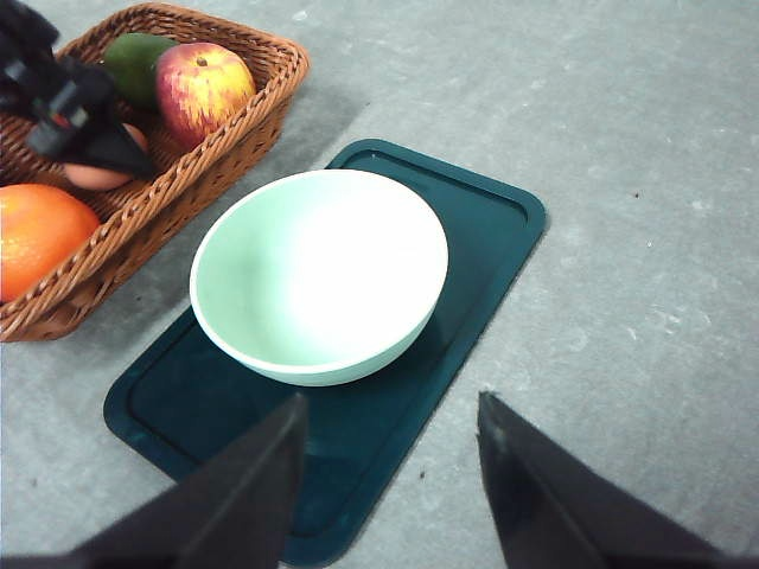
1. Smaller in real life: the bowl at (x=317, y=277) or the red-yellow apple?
red-yellow apple
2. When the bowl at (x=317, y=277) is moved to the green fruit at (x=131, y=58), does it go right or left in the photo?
left
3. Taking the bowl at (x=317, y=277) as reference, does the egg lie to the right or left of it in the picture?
left
